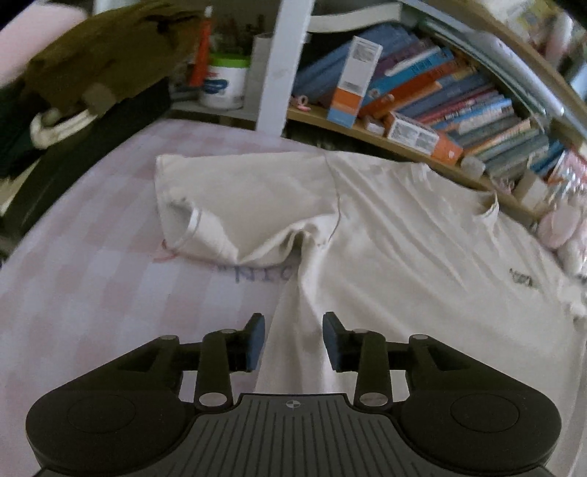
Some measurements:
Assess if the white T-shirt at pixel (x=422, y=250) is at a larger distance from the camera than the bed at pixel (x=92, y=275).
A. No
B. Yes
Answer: B
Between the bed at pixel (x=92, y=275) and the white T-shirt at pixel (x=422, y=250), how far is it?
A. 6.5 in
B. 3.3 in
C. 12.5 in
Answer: C
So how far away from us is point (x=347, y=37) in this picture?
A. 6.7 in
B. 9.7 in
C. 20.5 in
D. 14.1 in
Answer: D
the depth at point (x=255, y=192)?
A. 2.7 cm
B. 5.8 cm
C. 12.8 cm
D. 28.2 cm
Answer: D
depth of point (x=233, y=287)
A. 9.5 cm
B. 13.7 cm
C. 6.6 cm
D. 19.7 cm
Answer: D
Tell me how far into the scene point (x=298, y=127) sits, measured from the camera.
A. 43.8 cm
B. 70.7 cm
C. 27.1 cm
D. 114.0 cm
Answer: A
